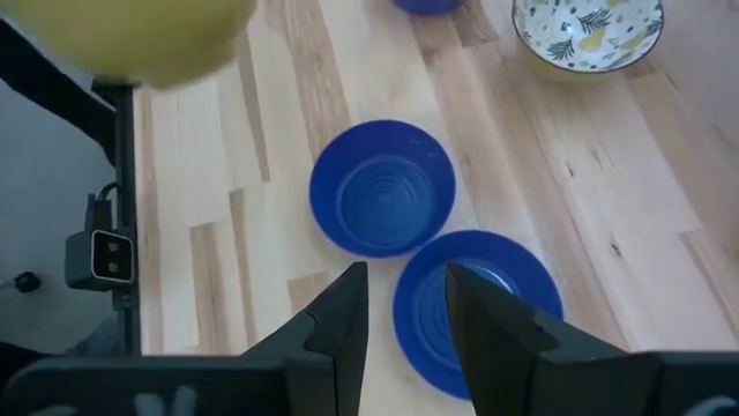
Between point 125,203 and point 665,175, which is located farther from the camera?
point 125,203

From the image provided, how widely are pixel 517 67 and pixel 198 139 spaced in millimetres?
333

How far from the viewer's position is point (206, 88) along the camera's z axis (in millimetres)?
407

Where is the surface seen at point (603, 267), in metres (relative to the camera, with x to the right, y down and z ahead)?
(0.190, 0.047, 0.305)

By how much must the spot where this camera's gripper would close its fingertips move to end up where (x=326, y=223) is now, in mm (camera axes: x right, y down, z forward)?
(-48, -7, 205)

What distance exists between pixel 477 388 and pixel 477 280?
24 millimetres

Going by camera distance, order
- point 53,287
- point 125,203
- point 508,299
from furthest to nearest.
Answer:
point 53,287 → point 125,203 → point 508,299

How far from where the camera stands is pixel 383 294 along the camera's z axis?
1.047 ft

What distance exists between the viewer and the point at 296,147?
372mm

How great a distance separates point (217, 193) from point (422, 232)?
0.202 m

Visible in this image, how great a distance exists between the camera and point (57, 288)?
1.241m

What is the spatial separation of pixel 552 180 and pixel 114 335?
417mm

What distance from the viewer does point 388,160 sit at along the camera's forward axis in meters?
0.351

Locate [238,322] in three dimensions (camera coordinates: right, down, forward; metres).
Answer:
(-0.116, 0.098, 0.326)

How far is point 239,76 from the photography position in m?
0.406

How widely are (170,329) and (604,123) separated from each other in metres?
0.435

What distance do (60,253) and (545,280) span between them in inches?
62.01

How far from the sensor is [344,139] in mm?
324

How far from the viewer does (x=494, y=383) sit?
7.4cm

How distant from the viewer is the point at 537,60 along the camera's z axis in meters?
0.314

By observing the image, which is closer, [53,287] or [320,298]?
[320,298]

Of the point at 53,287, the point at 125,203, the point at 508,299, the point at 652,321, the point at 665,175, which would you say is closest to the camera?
the point at 508,299

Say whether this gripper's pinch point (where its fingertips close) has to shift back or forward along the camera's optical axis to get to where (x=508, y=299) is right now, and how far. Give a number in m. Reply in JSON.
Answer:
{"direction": "back", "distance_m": 0.030}

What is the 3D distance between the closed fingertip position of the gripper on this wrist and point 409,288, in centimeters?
19.9

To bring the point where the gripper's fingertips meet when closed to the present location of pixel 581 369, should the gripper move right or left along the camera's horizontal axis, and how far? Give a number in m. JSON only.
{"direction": "right", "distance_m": 0.016}

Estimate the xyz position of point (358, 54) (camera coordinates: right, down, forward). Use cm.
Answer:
(-1.4, -16.5, 39.7)
